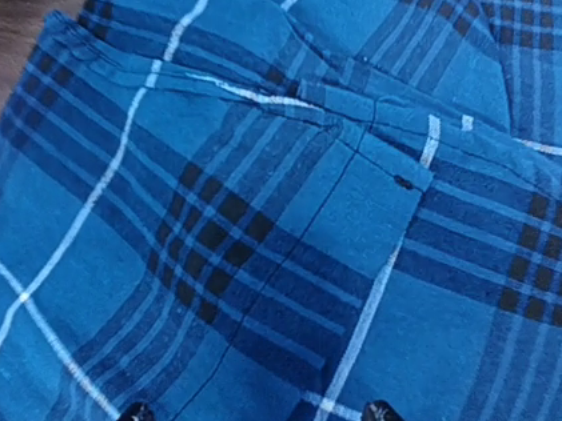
What's the z-distance of the surface at (450, 47) from the camera (centimetres)?
15.2 cm

How far is the surface at (196, 56) located from the surface at (195, 391) (centimetres)?
11.0 cm

please estimate depth for the surface at (196, 56)
Report lengths in centimetres.
15.0 cm

the depth at the surface at (219, 111) (centimetres)?
14.7 cm

